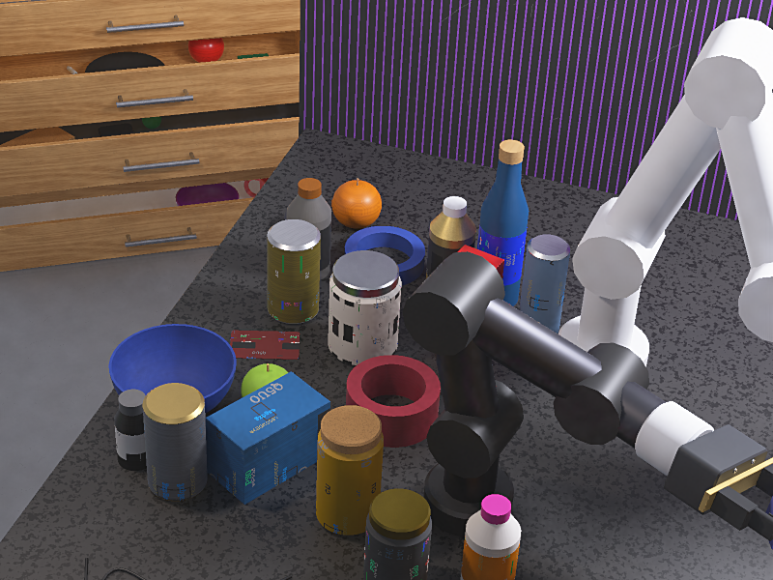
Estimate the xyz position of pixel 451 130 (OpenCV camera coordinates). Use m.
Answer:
(0.096, -0.233, 2.269)

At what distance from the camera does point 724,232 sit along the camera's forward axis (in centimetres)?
217.5

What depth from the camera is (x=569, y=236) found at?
84.67 inches

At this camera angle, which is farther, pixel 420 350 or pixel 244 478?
pixel 420 350

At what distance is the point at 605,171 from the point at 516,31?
24.5cm

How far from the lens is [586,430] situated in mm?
1610

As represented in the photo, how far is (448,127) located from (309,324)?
45.1 centimetres

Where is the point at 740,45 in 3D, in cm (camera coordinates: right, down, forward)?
(36.8, -25.3, 160.8)

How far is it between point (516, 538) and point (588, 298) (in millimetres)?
389

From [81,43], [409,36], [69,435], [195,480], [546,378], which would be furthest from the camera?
[81,43]

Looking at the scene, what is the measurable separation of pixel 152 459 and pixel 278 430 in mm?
140

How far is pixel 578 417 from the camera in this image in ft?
5.271

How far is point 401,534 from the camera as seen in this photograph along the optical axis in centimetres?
154.5

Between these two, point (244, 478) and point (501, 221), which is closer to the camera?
point (244, 478)

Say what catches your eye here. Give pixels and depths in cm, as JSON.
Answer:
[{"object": "can", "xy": [545, 279], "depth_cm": 189.8}, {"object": "box", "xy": [265, 437], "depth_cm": 167.6}]

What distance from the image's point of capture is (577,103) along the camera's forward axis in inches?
85.69

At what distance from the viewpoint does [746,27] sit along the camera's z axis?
164.2 centimetres

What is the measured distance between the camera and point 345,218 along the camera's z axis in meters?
2.112
